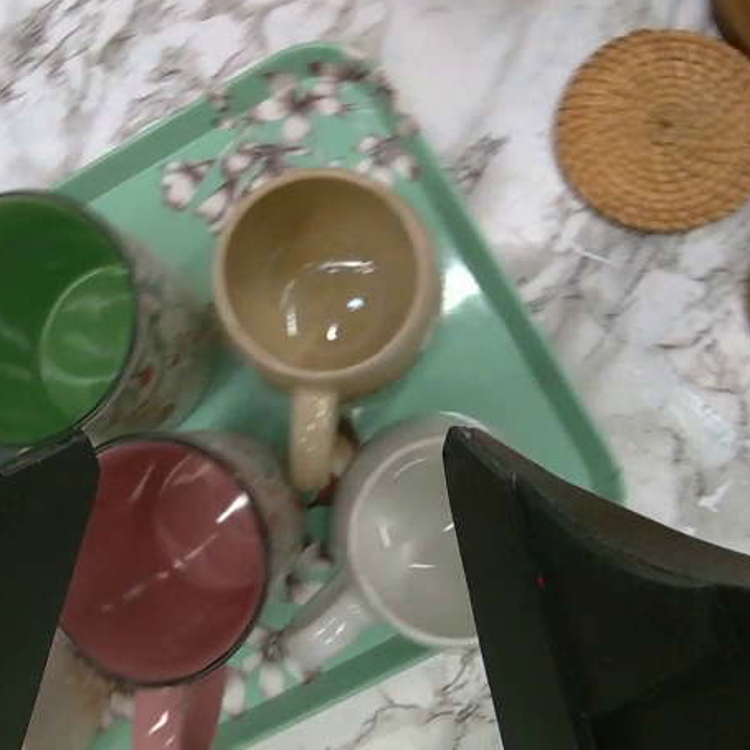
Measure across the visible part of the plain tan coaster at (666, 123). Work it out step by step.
Actual size: about 10.6 cm
Edges: (667, 30), (667, 230)
Apparent size = 230 - 30 = 200 px
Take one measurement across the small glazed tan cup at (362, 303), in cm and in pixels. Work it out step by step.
Actual size: about 8.2 cm
Edges: (244, 358), (436, 270)
Apparent size = sqrt((436 - 244)^2 + (358 - 270)^2) = 211 px
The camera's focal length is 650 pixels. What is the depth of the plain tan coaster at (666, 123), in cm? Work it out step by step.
Distance = focal length * actual size / apparent size = 650 * 10.6 / 200 = 34.5 cm
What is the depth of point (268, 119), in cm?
35.8
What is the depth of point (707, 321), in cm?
32.0
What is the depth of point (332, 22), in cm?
36.3
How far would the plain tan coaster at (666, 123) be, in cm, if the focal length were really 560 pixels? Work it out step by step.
Distance = focal length * actual size / apparent size = 560 * 10.6 / 200 = 29.7 cm
